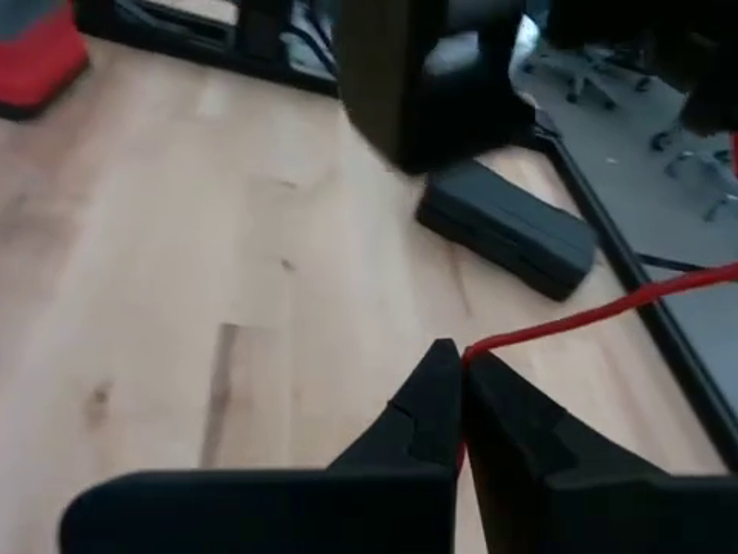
- 0.18 metres: is the spot at pixel column 119, row 113 farther than that from the camera? Reply YES or NO.
- YES
- how far away is the spot at pixel column 398, row 294 from the camera in this shot
- about 0.371 metres
- If you stretched a string from the spot at pixel column 119, row 113 straight to the spot at pixel column 558, row 288, how long would it be?
- about 0.392 metres
- what depth is the spot at pixel column 558, row 288 at
- about 0.410 metres
- What's the distance from my viewpoint to the spot at pixel column 721, row 199?
- about 2.560 metres
- How far apart are the spot at pixel column 592, row 159 and the spot at pixel column 398, row 294 in real space, point to point?
- about 2.613 metres
